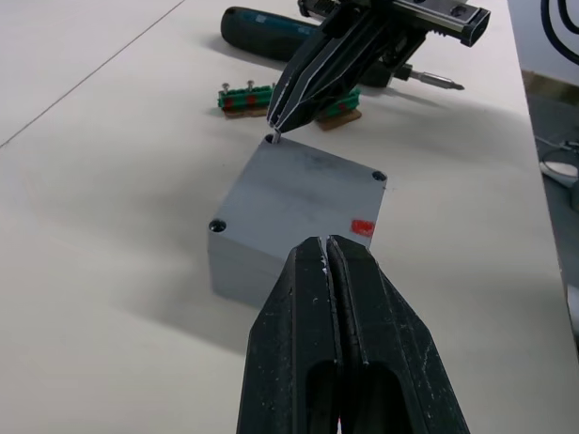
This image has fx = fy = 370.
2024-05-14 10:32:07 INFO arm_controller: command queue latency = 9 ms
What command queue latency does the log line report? 9 ms
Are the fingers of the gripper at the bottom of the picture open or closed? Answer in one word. Closed
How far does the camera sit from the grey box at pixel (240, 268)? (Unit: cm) 17.2cm
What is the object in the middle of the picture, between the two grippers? A grey box
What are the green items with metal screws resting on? They are resting on the white table.
